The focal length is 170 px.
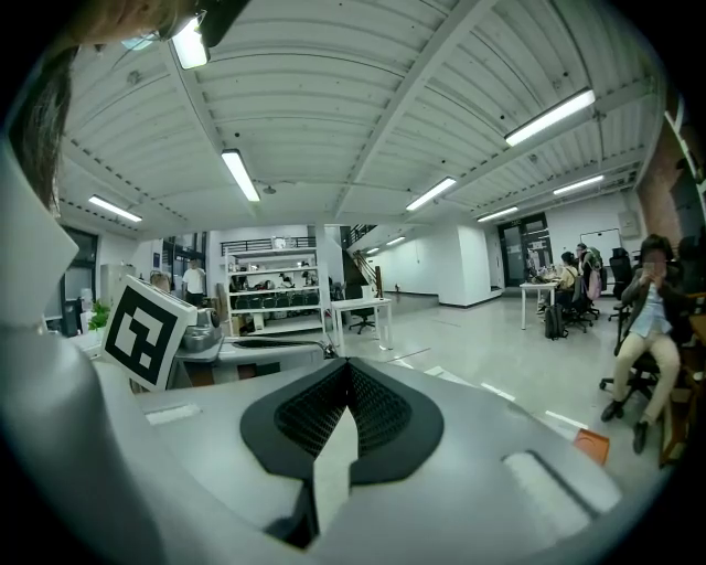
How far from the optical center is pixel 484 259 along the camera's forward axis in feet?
14.51

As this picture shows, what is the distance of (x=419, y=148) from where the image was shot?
1942mm

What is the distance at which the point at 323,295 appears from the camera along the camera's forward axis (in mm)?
3811

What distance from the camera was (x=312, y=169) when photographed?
233.5 cm

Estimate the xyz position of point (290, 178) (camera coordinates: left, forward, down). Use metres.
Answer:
(0.998, 2.481, -1.686)

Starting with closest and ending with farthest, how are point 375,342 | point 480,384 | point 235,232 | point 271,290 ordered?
point 480,384 → point 375,342 → point 271,290 → point 235,232

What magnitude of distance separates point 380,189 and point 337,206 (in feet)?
3.54

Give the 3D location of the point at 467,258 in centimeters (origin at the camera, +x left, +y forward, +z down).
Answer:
(-332.8, 419.4, -56.8)

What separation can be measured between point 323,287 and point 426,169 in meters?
3.15

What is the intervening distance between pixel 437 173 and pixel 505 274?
4.57m

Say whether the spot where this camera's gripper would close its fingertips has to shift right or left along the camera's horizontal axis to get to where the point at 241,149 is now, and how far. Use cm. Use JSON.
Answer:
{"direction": "left", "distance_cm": 138.8}

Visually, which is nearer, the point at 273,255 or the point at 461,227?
the point at 273,255

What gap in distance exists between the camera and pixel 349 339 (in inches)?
114.05

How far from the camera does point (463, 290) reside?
414.0 centimetres

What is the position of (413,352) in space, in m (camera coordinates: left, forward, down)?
(-0.875, 2.142, 1.029)

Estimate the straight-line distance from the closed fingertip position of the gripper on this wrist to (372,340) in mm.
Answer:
2856

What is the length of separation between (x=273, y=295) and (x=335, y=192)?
2570mm

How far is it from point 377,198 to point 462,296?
3.49 m

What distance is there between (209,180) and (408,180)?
11.407ft

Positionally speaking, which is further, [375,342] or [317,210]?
[317,210]

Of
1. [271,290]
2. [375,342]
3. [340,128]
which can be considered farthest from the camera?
[271,290]

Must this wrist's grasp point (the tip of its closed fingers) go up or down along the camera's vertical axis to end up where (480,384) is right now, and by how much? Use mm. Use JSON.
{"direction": "down", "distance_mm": 978}

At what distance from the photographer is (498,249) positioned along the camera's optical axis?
4591 mm

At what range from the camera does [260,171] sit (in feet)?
7.06

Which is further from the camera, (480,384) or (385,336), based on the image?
(385,336)

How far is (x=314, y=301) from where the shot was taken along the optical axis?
363.6 centimetres

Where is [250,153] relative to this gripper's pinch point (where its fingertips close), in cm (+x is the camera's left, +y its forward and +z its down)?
(131.3, 162.4, -171.5)
